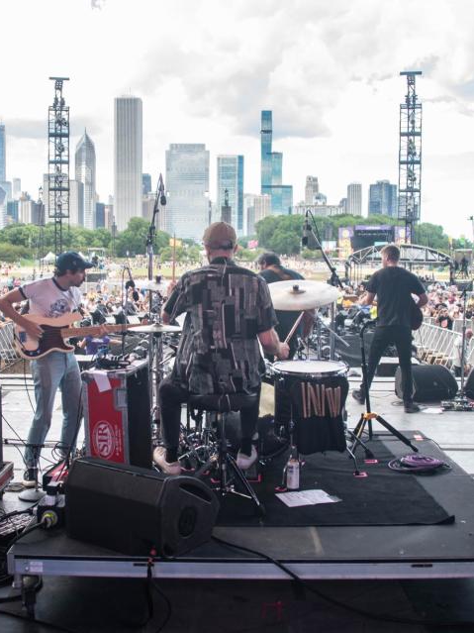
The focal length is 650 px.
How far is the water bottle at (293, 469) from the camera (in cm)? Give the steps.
Edges: (293, 447), (292, 490)
Physical span ≈ 29.1 cm
Apparent span = √((293 − 292)² + (490 − 447)²) = 43 px
Distance = focal length × physical span / apparent span = 650 × 29.1 / 43 = 439.9 cm
